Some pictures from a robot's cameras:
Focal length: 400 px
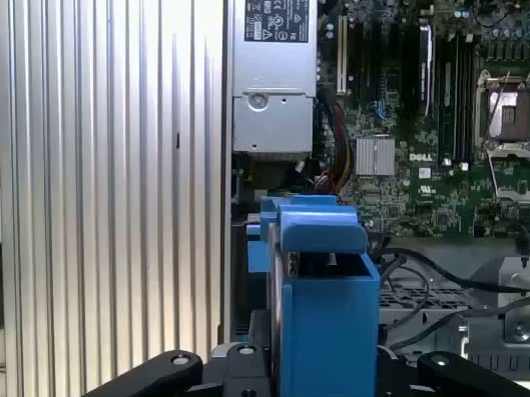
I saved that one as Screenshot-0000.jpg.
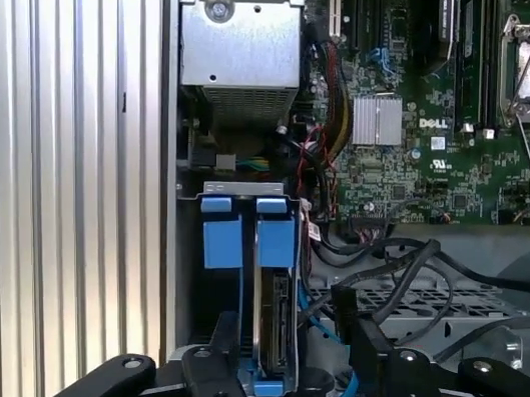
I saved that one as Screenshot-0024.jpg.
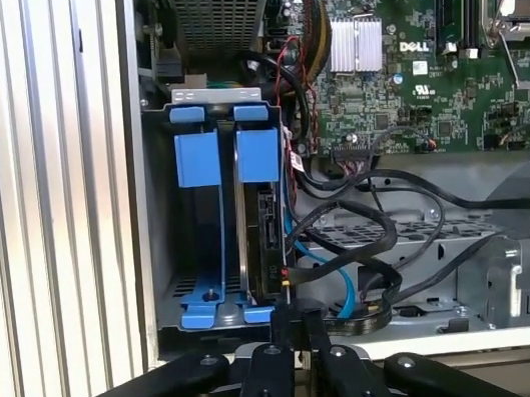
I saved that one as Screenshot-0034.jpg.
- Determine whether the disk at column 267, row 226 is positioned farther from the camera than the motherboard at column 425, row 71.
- no
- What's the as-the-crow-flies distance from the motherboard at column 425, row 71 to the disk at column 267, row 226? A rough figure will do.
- approx. 233mm
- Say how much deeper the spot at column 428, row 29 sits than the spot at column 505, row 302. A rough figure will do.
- approx. 122mm
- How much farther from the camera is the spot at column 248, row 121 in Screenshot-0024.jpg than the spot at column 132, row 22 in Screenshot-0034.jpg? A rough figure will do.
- 129mm
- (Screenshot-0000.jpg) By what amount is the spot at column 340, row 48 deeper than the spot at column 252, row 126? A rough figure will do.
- approx. 133mm
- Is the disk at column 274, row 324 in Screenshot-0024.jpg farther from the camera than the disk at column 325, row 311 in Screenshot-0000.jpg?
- yes
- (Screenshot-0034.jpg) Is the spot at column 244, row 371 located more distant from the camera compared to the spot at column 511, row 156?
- no
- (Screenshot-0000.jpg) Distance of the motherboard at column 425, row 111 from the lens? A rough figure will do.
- approx. 394mm
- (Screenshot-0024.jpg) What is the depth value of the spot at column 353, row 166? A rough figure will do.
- approx. 359mm
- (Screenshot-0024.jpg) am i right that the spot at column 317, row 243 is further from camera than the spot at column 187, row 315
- yes
